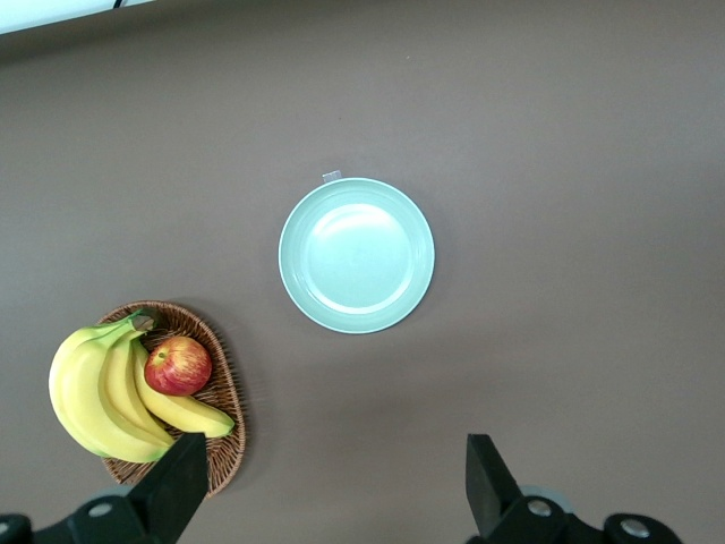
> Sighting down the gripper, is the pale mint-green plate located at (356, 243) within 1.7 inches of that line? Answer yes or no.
No
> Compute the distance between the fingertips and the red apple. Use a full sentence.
The distance separating the red apple from the fingertips is 16.9 inches.
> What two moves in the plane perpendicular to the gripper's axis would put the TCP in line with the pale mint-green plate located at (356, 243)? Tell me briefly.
Move the gripper 0.1 inches left and 2.8 inches up.
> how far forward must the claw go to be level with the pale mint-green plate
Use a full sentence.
Moving straight along its axis, the tool tip reaches the level of the pale mint-green plate after 16.4 inches.
